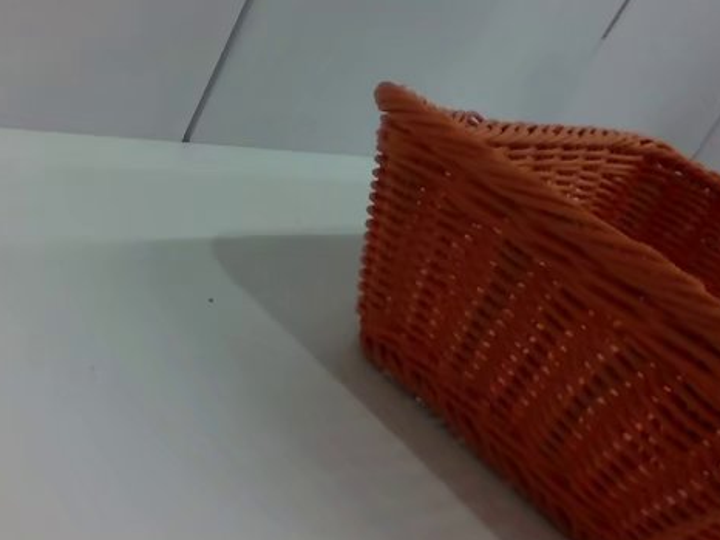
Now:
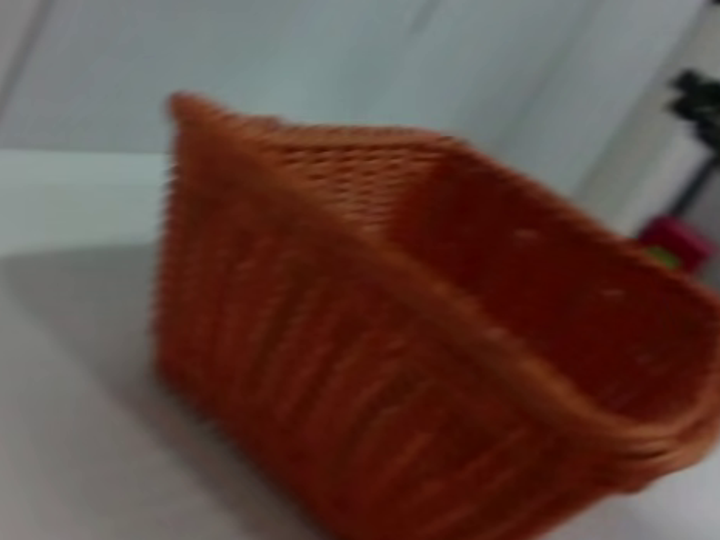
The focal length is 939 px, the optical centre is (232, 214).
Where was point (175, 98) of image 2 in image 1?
[384, 87]
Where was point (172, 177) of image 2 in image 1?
[378, 164]
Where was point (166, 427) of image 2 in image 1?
[376, 402]
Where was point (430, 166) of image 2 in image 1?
[629, 168]
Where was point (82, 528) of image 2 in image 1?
[311, 482]
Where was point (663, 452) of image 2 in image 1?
out of view
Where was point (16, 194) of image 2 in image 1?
[222, 187]
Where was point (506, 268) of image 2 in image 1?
[713, 269]
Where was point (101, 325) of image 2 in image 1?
[308, 307]
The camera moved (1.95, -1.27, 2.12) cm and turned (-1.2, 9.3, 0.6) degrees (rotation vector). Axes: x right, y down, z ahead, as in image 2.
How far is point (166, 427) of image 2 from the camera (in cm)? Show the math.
In image 1: (376, 402)
Lens distortion: small
With the camera's turn undone = (376, 402) rotated by (1.2, -9.3, -0.6) degrees = (224, 379)
Parallax in x = 224 - 166 = 58 px
Pixels from centre = 224 - 232 = -8 px
Depth = (focal length × move right - pixels from centre × move ahead) / parallax = (939 × 1.95 - (-8) × 2.12) / 58 = (1831.05 - (-16.96)) / 58 = 1848.01 / 58 = 31.9 cm
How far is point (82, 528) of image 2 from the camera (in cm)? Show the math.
In image 1: (311, 482)
Lens distortion: small
With the camera's turn undone = (311, 482) rotated by (1.2, -9.3, -0.6) degrees = (161, 461)
Parallax in x = 161 - 82 = 79 px
Pixels from centre = 161 - 232 = -71 px
Depth = (focal length × move right - pixels from centre × move ahead) / parallax = (939 × 1.95 - (-71) × 2.12) / 79 = (1831.05 - (-150.52)) / 79 = 1981.57 / 79 = 25.1 cm
